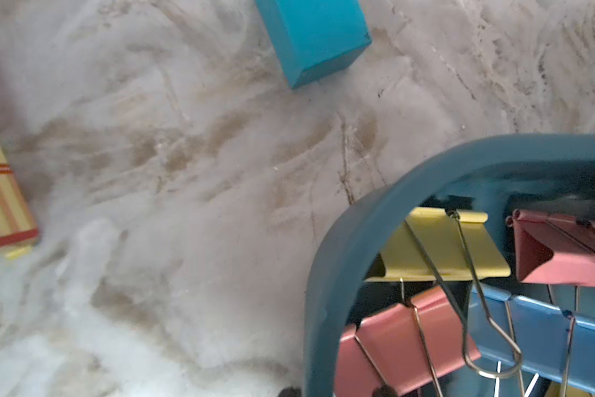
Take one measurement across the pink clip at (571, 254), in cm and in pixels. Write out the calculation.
Physical size ≈ 2.7 cm
Edge pixels: (569, 283), (574, 216)
Size in pixels = √((574 − 569)² + (283 − 216)²) = 67 px
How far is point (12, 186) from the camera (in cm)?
10.9
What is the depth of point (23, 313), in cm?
11.4
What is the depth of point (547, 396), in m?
0.158
